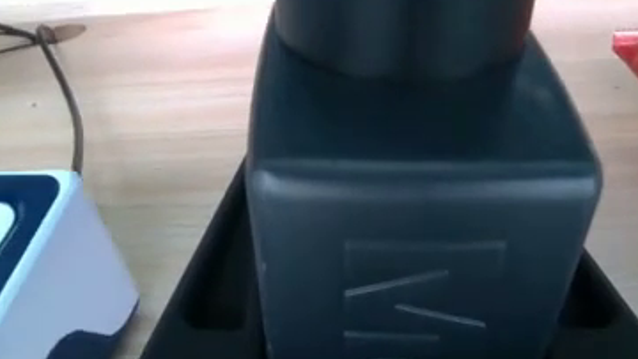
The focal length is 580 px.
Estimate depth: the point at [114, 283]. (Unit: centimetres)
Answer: 22.1 cm.
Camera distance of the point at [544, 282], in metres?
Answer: 0.063 m.
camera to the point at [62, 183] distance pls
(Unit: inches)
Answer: 7.6 in.
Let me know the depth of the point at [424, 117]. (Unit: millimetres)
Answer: 62 mm.
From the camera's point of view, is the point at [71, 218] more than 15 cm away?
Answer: Yep.
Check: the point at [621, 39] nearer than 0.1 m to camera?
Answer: Nope.
